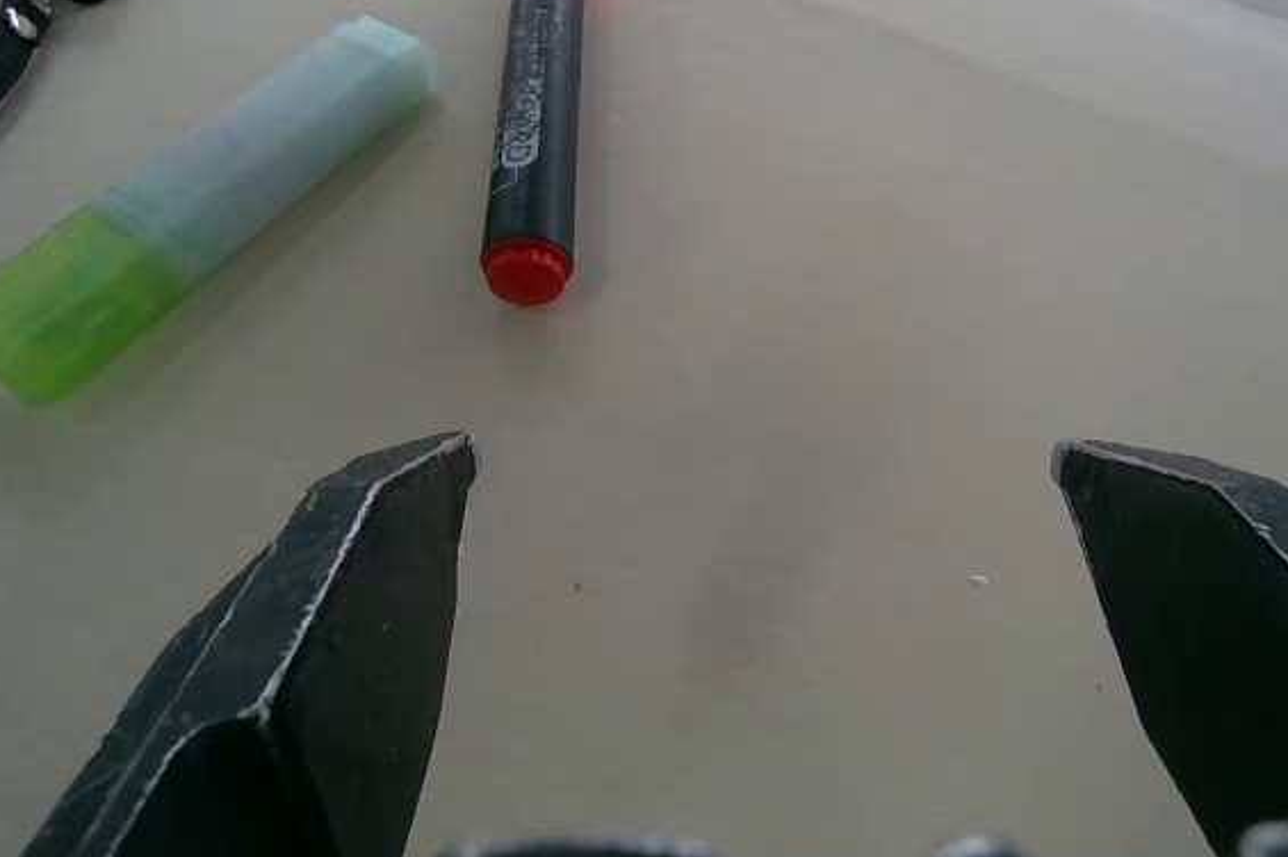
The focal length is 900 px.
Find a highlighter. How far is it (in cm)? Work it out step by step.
Position in the image: (64, 306)
Endpoints: (165, 156), (236, 251)
Apparent size = √((236 - 165)² + (251 - 156)²) = 119 px
Real size ≈ 2.1 cm
Distance = focal length × real size / apparent size = 900 × 2.1 / 119 = 15.9 cm
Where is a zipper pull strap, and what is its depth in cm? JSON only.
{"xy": [19, 28], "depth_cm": 19.3}
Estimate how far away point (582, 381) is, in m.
0.154
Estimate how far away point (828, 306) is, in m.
0.161
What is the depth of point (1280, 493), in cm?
7.4
